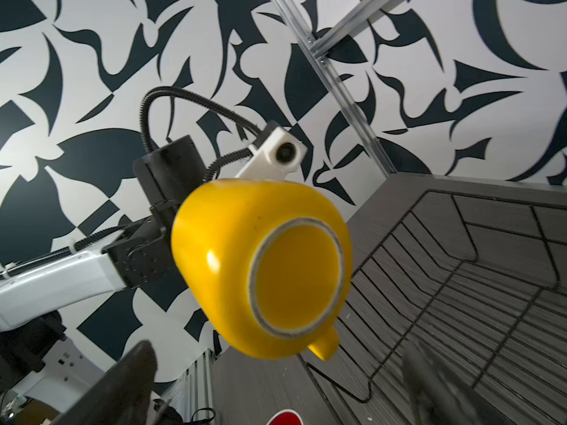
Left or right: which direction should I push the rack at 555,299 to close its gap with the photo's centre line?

left

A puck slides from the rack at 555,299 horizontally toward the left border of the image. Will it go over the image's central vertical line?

yes

